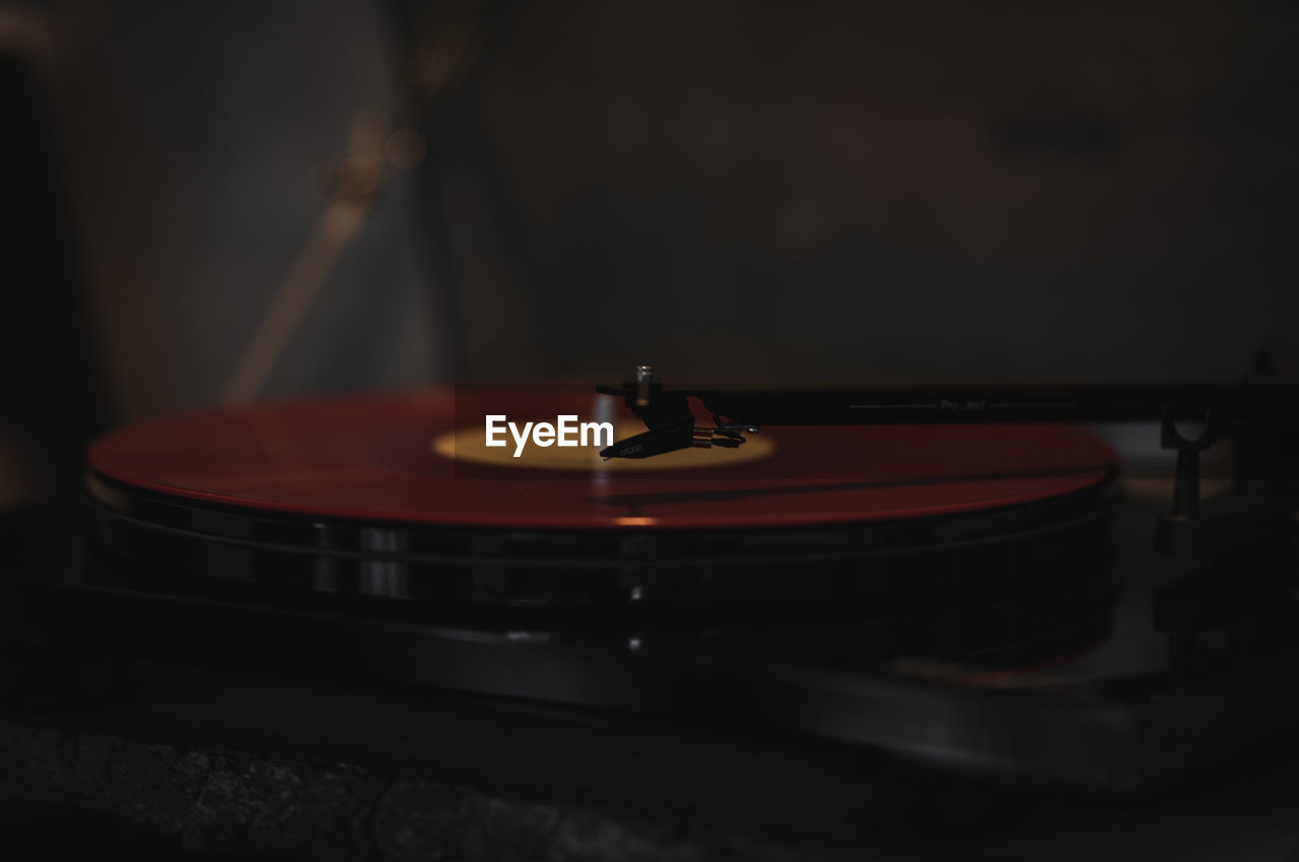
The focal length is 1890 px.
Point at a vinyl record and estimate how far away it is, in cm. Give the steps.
Pixel: (595, 513)
Opposite edges: (88, 489), (1102, 520)
Size in pixels = √((1102 - 88)² + (520 - 489)²) = 1014 px
Actual size ≈ 28.4 cm
Distance from the camera = focal length · actual size / size in pixels = 1890 · 28.4 / 1014 = 52.9 cm
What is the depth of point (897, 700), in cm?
45.6
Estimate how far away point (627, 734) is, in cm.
47.9
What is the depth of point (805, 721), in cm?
46.3
